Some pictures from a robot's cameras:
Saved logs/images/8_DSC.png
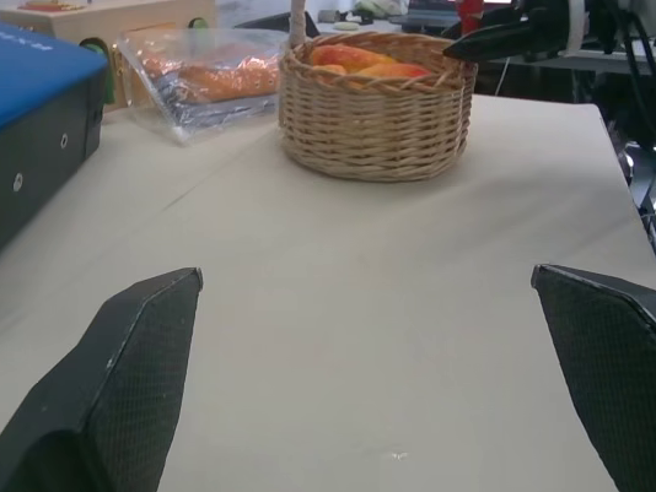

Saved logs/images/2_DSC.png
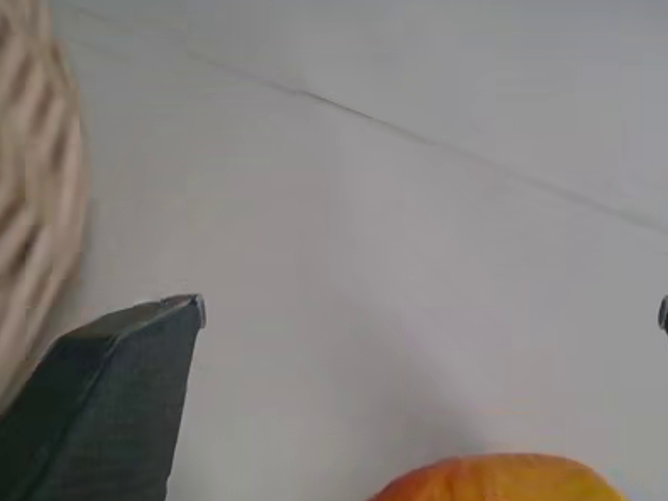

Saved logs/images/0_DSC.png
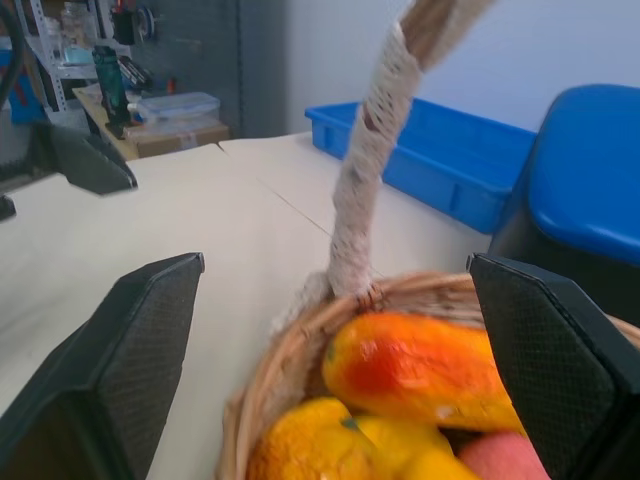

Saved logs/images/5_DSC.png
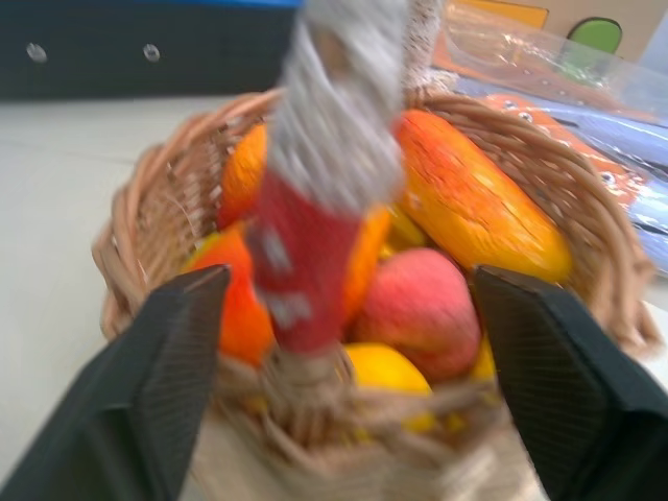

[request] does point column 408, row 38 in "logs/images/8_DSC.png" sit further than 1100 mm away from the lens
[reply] No
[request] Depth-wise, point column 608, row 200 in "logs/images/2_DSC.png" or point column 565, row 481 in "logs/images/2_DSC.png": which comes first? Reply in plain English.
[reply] Point column 565, row 481 in "logs/images/2_DSC.png" is in front.
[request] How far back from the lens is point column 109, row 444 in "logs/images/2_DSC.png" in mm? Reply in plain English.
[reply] 70 mm.
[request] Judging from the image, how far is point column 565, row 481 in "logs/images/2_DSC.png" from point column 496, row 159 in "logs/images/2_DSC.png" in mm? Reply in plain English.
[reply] Best guess: 130 mm.
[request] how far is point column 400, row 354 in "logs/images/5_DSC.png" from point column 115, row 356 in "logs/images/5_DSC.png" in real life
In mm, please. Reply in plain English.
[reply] ~112 mm
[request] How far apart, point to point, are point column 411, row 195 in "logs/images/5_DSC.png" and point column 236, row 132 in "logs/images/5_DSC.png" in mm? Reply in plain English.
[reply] Best guess: 95 mm.
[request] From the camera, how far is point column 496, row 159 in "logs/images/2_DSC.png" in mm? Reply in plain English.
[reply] Looks like 223 mm.
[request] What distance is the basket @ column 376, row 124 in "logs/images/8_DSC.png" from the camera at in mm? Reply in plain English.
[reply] That's 425 mm.
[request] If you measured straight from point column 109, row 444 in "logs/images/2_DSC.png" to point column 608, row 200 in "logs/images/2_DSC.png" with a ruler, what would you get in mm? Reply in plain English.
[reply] 183 mm
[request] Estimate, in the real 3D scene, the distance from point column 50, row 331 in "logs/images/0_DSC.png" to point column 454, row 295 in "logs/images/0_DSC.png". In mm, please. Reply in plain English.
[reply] 290 mm
